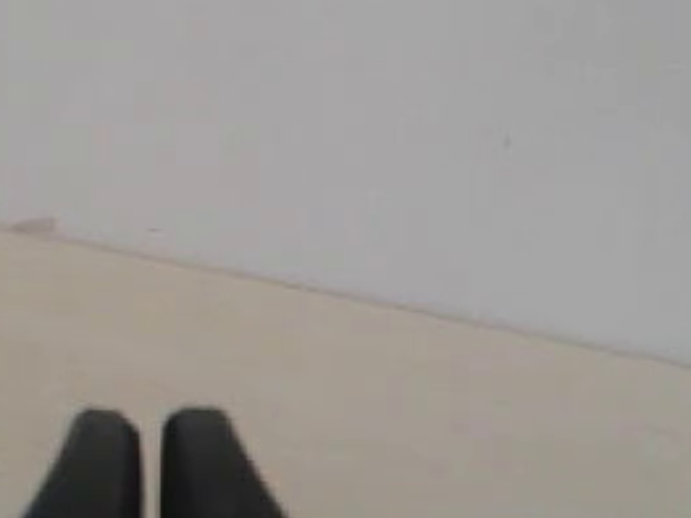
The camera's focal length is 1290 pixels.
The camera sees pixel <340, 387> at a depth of 59.9 centimeters.
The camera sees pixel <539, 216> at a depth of 62.4 centimeters.
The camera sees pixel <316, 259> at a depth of 64.2 centimeters.
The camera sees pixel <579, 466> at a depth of 58.8 centimeters.
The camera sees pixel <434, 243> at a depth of 63.3 centimeters.
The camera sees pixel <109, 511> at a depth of 9.3 centimeters.
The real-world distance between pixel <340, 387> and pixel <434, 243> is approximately 8.7 centimeters.
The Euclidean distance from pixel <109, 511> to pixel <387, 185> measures 52.6 centimeters.
